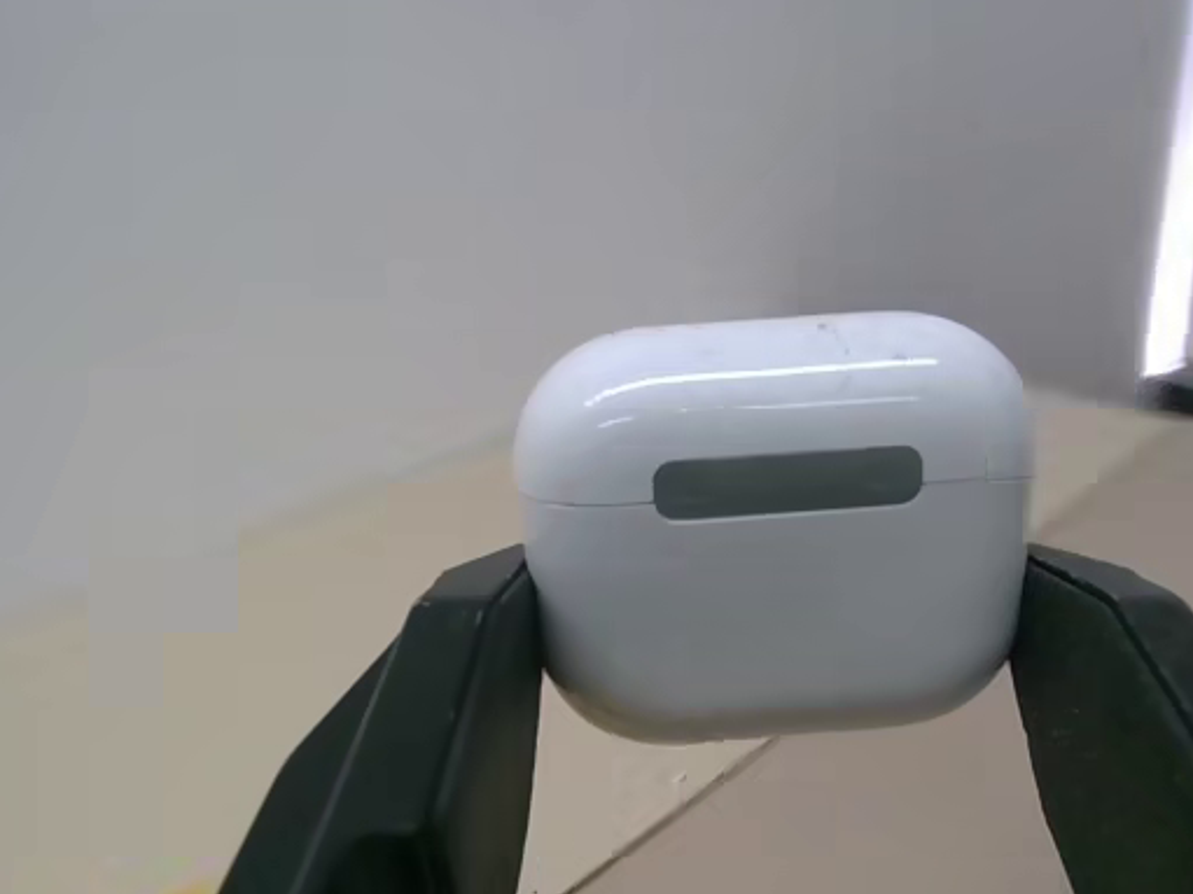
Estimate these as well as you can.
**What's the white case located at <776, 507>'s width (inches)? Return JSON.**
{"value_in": 1.9}

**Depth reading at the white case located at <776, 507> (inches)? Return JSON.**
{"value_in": 3.3}

